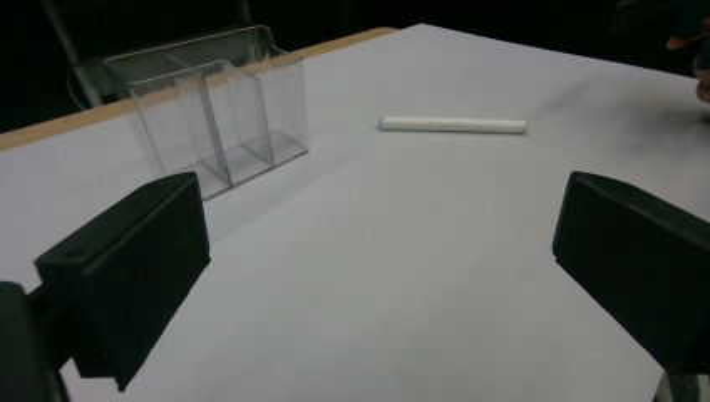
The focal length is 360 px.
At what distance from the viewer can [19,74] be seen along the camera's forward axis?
55.94 inches

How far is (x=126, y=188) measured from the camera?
1.002ft

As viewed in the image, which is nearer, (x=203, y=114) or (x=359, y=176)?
(x=203, y=114)

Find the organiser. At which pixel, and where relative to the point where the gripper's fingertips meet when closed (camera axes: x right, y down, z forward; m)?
(210, 108), offset (-0.112, -0.068, 0.143)

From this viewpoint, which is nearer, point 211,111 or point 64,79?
point 211,111

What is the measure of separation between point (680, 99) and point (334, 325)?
0.490m

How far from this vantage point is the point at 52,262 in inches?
2.13

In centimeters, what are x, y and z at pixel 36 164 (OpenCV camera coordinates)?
(-29.6, -3.4, 33.5)

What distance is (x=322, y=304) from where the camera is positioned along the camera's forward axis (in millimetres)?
212

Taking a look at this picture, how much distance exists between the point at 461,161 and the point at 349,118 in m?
0.139

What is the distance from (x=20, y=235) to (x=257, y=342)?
20.8cm

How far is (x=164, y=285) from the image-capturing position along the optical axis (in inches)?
2.90

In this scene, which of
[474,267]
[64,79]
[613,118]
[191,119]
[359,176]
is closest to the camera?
[474,267]

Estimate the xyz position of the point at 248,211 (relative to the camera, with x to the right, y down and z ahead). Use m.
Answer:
(-0.082, 0.008, 0.280)

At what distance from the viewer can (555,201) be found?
0.281 metres

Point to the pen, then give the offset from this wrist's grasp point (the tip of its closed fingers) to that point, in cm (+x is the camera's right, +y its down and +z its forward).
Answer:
(451, 124), offset (8.7, -7.9, 25.5)

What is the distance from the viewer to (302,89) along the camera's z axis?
30.7cm

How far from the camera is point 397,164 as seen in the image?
1.077 feet

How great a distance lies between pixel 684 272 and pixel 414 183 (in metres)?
0.246
